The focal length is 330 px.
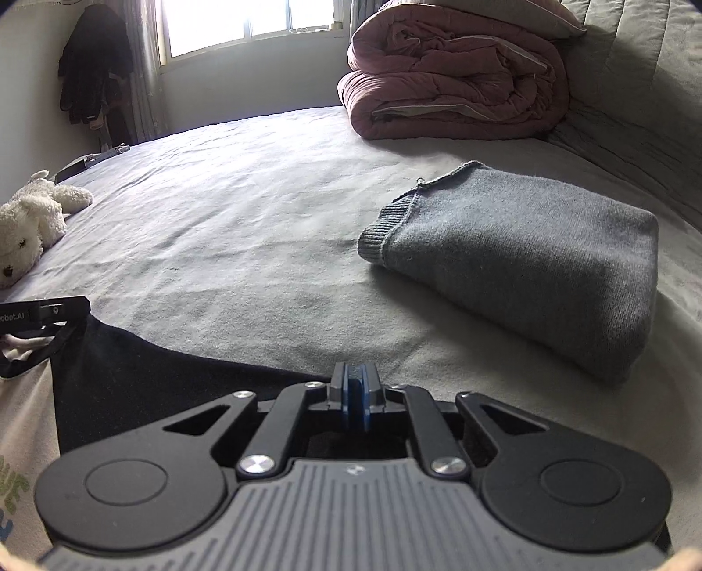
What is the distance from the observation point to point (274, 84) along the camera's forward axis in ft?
6.18

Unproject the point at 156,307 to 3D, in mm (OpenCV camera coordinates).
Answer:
(-149, 12, 215)

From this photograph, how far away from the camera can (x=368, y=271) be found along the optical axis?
0.766 ft

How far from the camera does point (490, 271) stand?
0.554 feet

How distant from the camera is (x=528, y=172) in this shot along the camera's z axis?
1.321ft

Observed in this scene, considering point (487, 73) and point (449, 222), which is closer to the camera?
point (449, 222)

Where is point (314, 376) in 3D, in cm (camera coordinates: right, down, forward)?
(-1.9, 4.1, 15.4)

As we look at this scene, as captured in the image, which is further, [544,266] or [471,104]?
[471,104]

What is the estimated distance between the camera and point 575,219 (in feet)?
0.57

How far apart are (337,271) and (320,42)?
7.350 ft

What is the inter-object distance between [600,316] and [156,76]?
270.6 cm

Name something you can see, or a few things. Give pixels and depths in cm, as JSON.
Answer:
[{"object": "black garment", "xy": [175, 377], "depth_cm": 14.6}, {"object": "folded grey sweater", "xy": [526, 263], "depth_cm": 15.5}]

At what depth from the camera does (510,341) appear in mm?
174

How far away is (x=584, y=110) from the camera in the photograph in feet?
1.62

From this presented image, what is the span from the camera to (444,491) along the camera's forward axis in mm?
48

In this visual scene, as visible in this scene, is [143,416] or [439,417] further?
[143,416]

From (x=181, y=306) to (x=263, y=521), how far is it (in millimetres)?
208

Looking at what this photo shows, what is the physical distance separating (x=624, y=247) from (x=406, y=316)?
151mm
